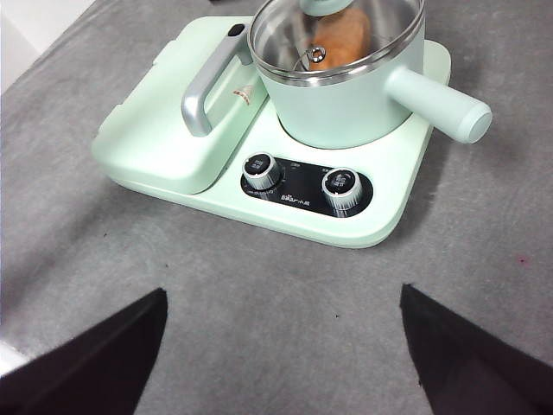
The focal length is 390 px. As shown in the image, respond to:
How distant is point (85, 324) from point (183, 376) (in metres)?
0.140

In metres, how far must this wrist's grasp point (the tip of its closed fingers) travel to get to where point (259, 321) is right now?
0.257

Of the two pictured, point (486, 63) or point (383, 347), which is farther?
point (486, 63)

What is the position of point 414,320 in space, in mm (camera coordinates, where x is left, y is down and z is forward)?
(-36, 32, 109)

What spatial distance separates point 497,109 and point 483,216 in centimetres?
13.5

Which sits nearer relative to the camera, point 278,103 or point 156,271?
point 278,103

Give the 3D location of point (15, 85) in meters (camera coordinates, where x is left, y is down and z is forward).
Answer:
(0.545, -0.246, 0.791)

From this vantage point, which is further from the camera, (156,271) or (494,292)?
(156,271)

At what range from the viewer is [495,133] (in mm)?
402

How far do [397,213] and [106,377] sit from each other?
0.918ft

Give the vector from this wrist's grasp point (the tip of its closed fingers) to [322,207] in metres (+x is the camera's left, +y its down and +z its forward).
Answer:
(-0.034, -0.028, 0.224)

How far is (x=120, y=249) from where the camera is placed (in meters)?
0.467

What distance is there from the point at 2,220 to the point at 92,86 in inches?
10.84

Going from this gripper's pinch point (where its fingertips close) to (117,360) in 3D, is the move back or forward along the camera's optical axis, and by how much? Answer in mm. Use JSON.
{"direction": "back", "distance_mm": 31}

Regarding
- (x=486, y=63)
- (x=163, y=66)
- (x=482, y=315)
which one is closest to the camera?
(x=482, y=315)

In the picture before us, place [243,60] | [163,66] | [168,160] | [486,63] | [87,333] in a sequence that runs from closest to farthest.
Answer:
[87,333] < [168,160] < [243,60] < [486,63] < [163,66]

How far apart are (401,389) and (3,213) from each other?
0.584 meters

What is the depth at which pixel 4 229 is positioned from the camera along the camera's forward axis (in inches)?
21.66

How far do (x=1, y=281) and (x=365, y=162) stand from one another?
18.70 inches

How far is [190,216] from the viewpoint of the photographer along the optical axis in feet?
1.518

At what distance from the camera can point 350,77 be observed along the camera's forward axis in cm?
30.9

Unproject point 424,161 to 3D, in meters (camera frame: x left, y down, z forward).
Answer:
(-0.148, -0.047, 0.409)

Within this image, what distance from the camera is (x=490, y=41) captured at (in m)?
0.474

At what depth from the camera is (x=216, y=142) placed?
394 mm

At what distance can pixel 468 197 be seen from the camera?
0.373 meters

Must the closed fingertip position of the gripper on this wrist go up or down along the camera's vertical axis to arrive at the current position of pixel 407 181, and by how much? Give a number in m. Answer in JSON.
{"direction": "up", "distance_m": 0.051}

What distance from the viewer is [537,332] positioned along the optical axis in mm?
297
